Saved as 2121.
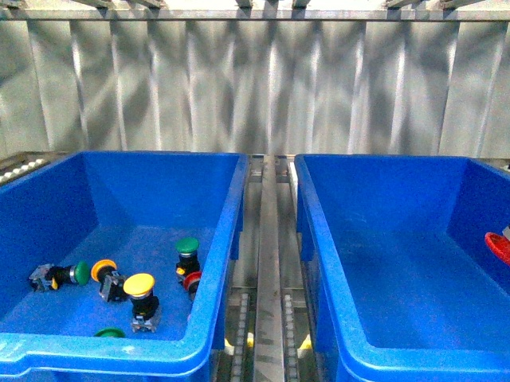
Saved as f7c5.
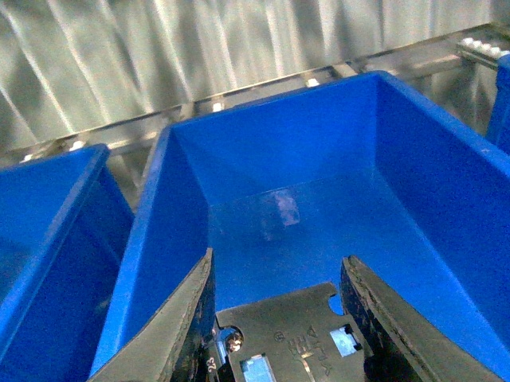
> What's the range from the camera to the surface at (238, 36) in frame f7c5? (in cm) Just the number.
95.0
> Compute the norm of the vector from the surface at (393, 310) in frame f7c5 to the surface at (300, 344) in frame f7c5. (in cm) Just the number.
2.3
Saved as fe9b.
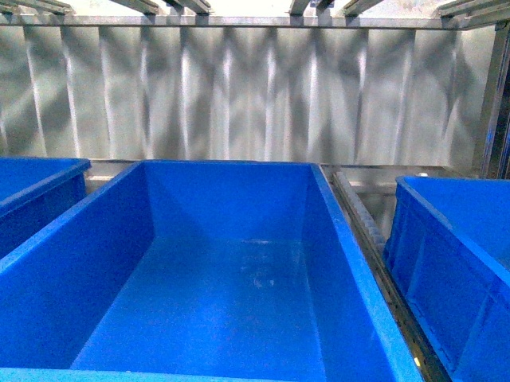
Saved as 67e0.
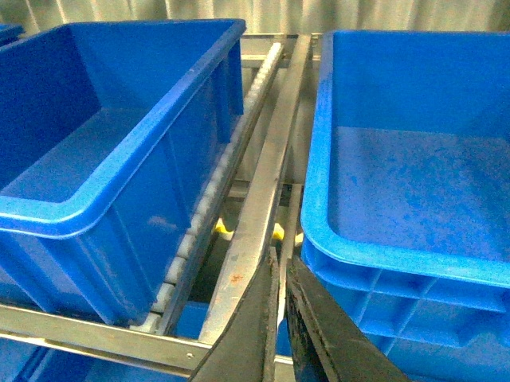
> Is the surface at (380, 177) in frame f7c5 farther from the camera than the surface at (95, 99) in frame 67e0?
No
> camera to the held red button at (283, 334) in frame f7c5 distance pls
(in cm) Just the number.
7.9
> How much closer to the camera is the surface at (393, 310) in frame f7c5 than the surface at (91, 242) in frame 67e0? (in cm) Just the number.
15.1
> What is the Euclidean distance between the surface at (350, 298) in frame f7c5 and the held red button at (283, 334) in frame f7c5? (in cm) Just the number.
2.3
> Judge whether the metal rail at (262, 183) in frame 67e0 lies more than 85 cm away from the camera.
No
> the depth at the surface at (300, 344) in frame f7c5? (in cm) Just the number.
7.7
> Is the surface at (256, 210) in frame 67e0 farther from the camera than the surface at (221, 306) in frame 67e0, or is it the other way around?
surface at (256, 210) in frame 67e0
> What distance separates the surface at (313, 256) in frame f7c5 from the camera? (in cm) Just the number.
45.1
